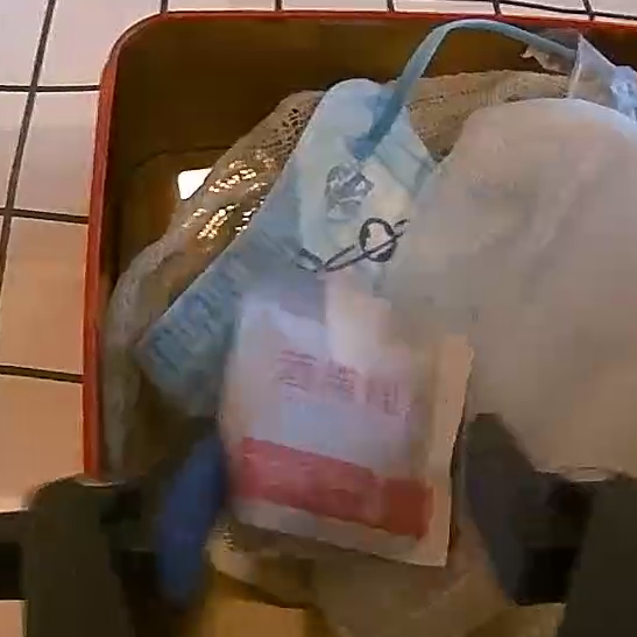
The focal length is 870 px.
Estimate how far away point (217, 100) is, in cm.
21.1
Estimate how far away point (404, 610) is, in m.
0.155
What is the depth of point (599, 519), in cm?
8.8
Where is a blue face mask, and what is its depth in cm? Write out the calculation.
Location: (344, 196)
Opposite edges: (291, 155), (395, 246)
Span in pixels = sqrt((395 - 291)^2 + (246 - 155)^2) = 138 px
True span ≈ 3.1 cm
Distance = focal length * true span / span in pixels = 870 * 3.1 / 138 = 19.5 cm
